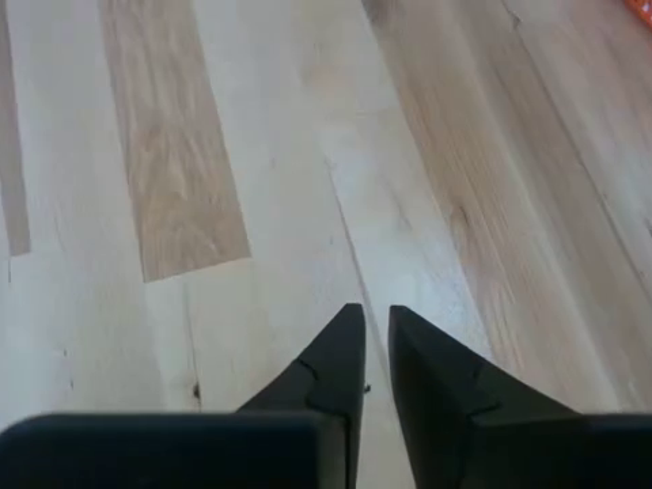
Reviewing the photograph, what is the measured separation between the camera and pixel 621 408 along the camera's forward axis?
175 millimetres

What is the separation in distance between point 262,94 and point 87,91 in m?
0.085

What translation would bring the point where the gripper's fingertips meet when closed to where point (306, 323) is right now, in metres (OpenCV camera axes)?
(-0.021, 0.014, 0.075)

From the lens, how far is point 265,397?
63 millimetres

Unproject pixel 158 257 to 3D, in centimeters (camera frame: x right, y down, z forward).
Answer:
(-7.2, 0.6, 19.2)

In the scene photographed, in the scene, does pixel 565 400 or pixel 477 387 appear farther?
pixel 565 400

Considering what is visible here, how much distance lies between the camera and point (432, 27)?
231 mm

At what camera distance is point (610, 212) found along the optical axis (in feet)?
0.662

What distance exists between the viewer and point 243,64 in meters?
0.222

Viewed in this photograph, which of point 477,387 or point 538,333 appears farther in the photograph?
point 538,333

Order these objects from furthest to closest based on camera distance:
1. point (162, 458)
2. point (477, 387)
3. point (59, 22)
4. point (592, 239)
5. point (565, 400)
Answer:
point (59, 22) > point (592, 239) > point (565, 400) > point (477, 387) > point (162, 458)

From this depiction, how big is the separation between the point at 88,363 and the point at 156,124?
4.37 inches

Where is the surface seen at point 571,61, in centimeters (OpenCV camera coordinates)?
(12.9, -9.6, 22.6)

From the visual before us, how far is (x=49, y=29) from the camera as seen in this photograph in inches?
8.89

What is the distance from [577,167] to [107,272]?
0.221 meters

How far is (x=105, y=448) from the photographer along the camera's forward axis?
36 millimetres

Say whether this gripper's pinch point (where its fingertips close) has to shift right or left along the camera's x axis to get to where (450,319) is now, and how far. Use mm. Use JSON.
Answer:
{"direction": "right", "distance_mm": 40}

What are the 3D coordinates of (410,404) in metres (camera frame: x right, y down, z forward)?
(0.017, 0.031, 0.085)

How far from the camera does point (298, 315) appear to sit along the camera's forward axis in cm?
18.5

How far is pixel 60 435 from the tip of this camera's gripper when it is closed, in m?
0.081

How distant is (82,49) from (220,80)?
0.237 ft

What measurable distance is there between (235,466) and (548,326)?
181 mm

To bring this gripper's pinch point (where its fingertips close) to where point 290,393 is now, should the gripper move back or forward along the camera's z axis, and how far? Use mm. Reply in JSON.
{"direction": "back", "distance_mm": 45}

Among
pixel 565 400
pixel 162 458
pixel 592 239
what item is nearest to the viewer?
pixel 162 458

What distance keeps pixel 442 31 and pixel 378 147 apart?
0.078m

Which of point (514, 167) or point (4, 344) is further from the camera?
point (514, 167)

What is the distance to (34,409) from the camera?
173mm
